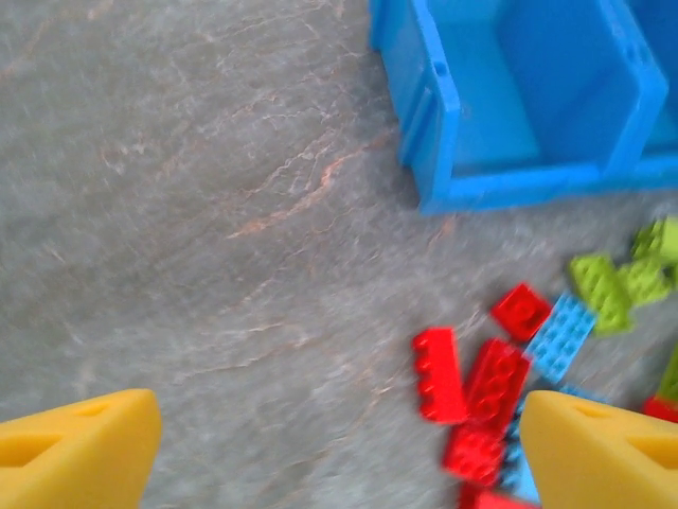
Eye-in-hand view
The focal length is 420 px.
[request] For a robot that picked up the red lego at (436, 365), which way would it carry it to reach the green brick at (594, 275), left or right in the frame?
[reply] right
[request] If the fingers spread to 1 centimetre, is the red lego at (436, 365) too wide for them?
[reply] yes
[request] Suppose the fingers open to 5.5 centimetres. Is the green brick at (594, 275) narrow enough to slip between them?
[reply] yes
